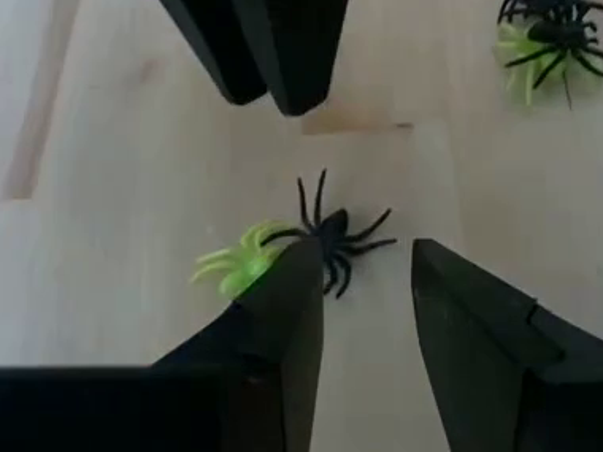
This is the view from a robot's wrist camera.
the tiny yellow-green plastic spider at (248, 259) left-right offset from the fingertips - 30 mm to the left
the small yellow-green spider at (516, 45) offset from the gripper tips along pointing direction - 57 mm
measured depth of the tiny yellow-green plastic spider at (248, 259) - 140 mm
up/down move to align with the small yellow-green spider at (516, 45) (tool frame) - 39 mm up
